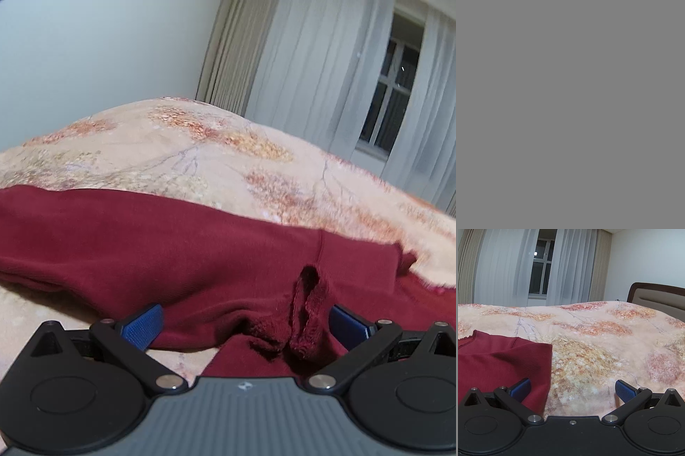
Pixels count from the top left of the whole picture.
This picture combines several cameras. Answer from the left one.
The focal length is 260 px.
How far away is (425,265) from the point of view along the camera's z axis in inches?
11.43

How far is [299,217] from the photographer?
310 mm

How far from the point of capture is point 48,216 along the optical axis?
17.2 centimetres

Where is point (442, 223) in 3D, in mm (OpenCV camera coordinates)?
(512, -21, 469)

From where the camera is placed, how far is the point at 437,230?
403mm

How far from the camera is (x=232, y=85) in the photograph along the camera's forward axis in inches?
91.15

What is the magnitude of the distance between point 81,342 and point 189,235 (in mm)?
126

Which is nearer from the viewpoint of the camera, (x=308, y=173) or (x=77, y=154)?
(x=77, y=154)

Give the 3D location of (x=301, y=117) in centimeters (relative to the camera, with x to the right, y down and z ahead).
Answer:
(69.1, -107.8, 227.6)

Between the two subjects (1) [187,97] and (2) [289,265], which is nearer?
(2) [289,265]

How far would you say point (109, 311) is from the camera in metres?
0.124

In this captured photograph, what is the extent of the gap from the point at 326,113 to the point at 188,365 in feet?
8.351

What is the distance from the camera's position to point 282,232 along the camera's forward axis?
251 mm

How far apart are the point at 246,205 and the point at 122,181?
139mm

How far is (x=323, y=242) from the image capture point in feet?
0.830

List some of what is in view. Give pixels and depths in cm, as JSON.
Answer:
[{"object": "peach floral blanket", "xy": [181, 154], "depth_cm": 35.0}, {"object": "dark red knit garment", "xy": [139, 239], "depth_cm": 17.7}, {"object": "sleeve cuff", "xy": [299, 316], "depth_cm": 14.8}]

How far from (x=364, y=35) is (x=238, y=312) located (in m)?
2.768
